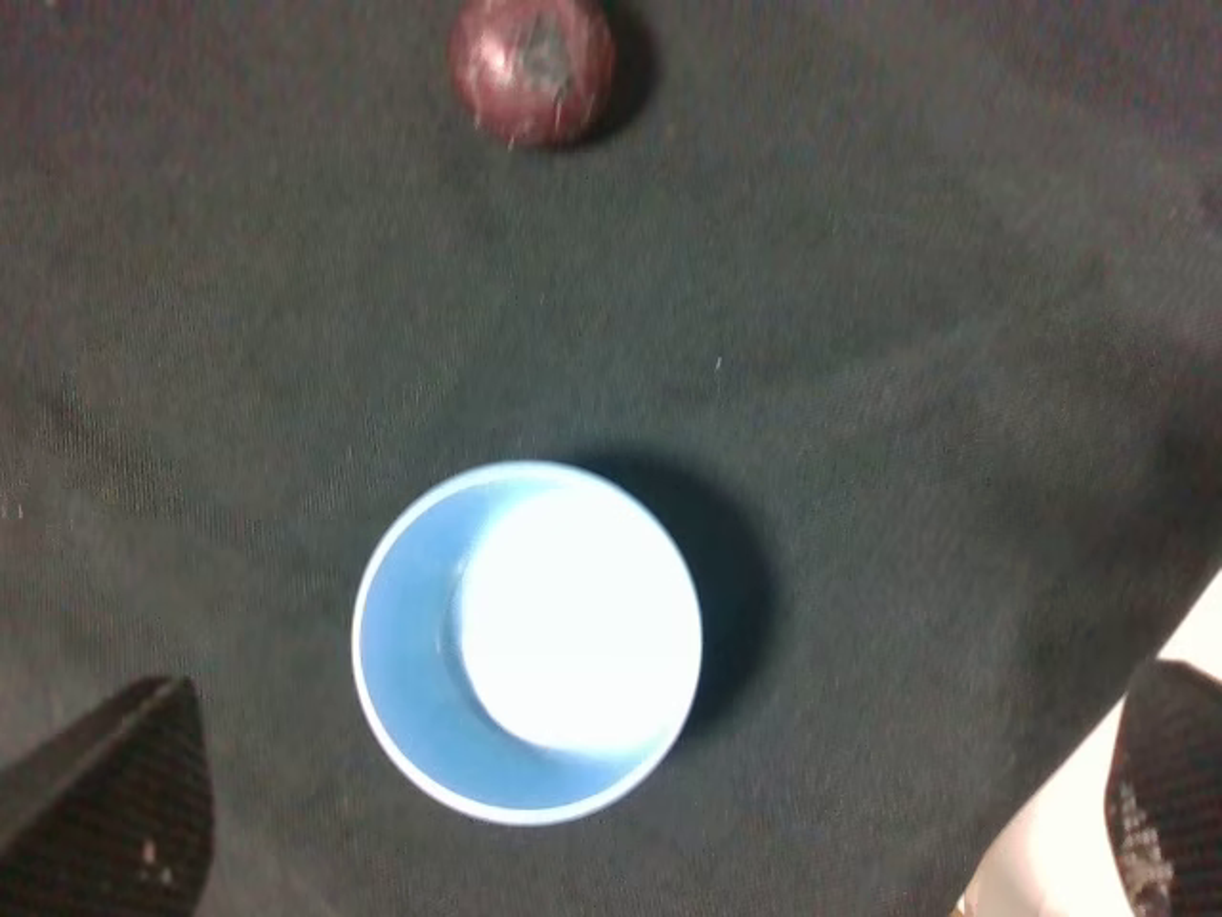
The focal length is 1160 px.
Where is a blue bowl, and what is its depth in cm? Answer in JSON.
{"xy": [527, 619], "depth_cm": 42.4}
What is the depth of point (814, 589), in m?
0.413
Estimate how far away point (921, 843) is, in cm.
40.0
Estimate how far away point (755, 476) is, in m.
0.421
